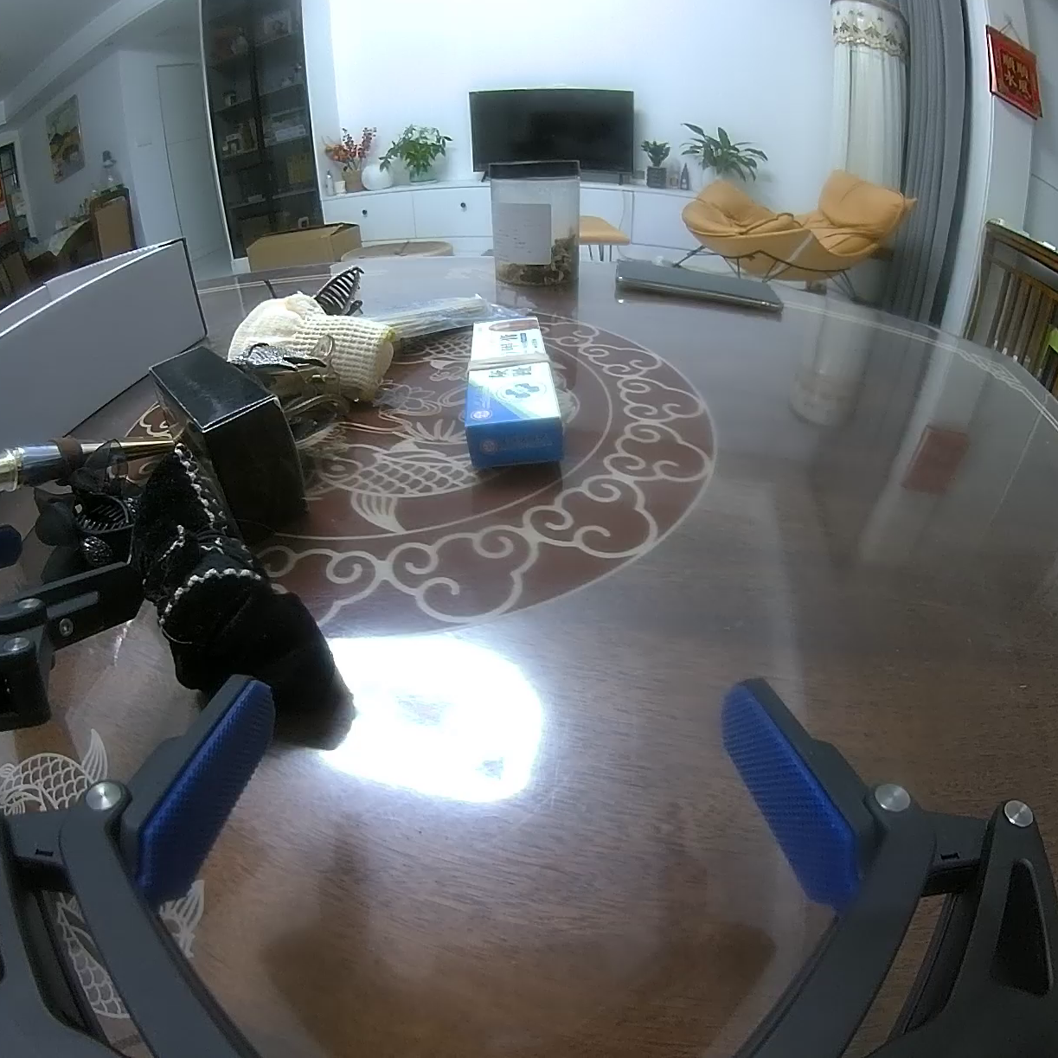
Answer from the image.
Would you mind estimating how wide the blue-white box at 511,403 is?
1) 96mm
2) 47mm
2

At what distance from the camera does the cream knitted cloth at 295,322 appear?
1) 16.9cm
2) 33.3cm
2

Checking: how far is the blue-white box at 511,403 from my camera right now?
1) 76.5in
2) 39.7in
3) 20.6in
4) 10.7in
4

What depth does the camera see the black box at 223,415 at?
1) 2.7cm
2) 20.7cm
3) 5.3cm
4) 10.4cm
2

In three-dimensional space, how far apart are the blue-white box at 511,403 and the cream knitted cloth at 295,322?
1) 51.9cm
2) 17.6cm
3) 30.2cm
2

